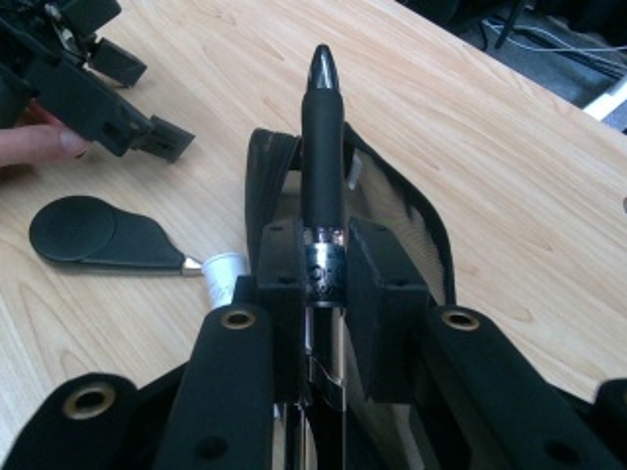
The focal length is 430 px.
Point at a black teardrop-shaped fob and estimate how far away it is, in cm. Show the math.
Location: (85, 234)
Edges: (30, 225), (166, 239)
Size in the image = sqrt((166 - 30)^2 + (239 - 225)^2) = 137 px
Actual size ≈ 7.6 cm
Depth = focal length * actual size / size in the image = 430 * 7.6 / 137 = 23.9 cm
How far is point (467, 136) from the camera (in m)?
0.36
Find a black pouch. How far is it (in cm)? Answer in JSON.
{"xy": [271, 157], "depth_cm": 22.3}
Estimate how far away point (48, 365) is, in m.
0.21
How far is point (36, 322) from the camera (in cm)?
22.6
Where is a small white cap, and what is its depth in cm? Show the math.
Location: (226, 267)
Edges: (208, 284), (245, 273)
Size in the image = sqrt((245 - 208)^2 + (284 - 273)^2) = 39 px
Actual size ≈ 2.1 cm
Depth = focal length * actual size / size in the image = 430 * 2.1 / 39 = 23.2 cm
